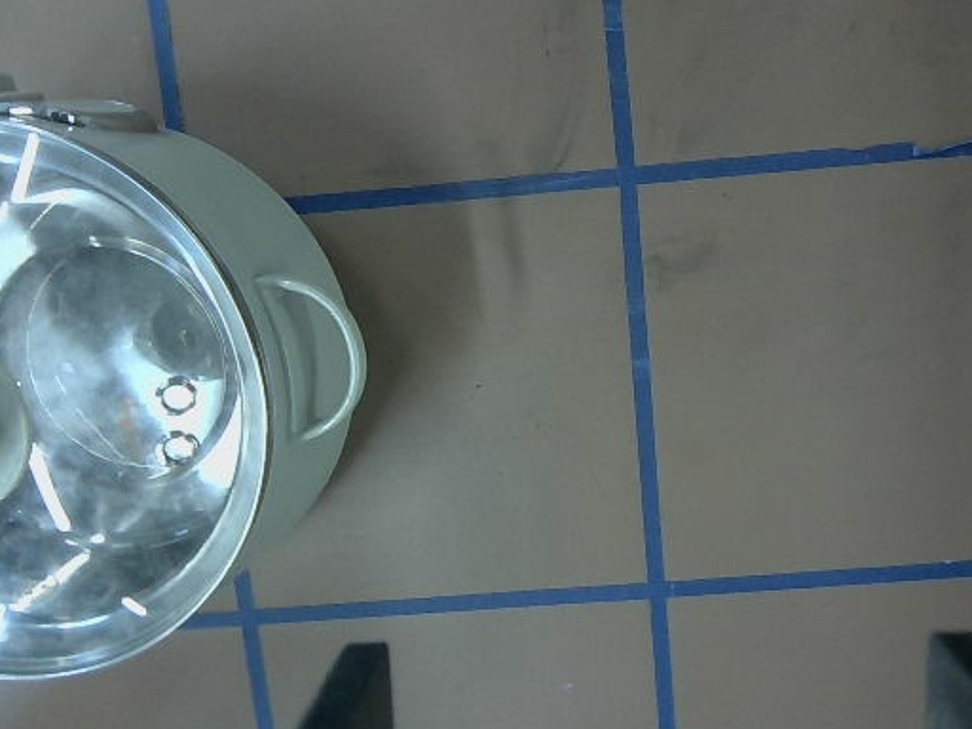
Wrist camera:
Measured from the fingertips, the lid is 14.8 in away.
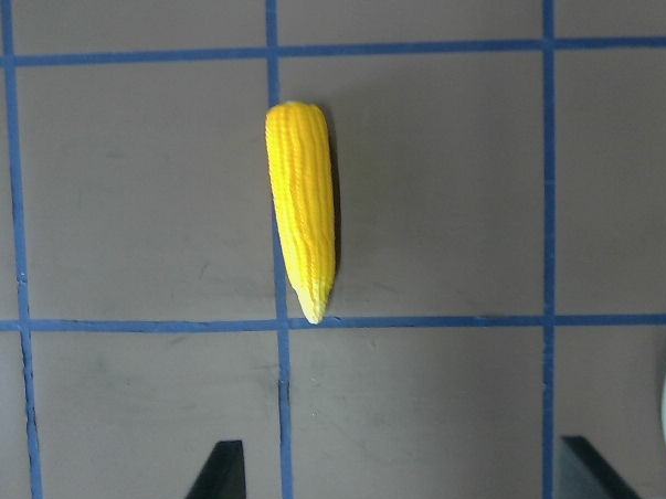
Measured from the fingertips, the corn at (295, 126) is 12.3 in away.
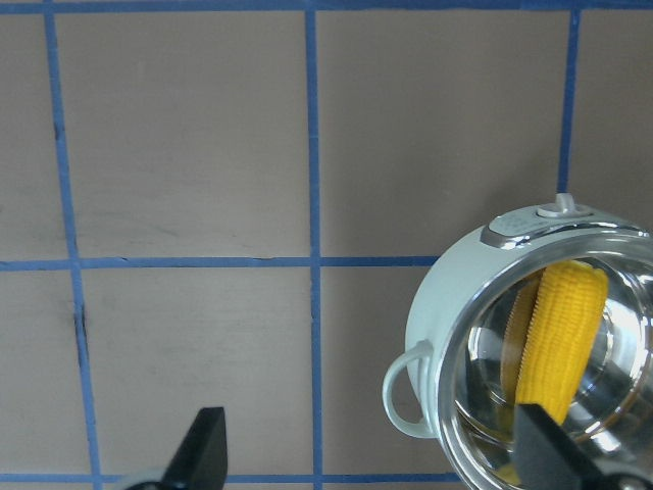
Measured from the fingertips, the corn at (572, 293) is 11.2 in away.
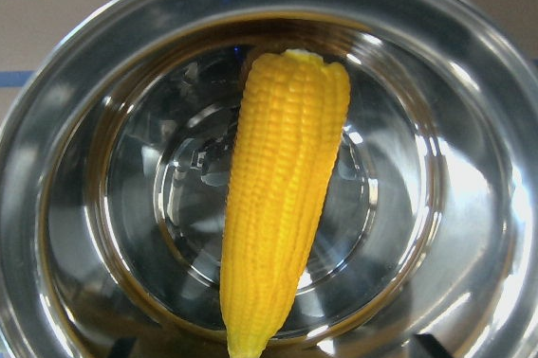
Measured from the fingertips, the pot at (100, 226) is 4.7 in away.
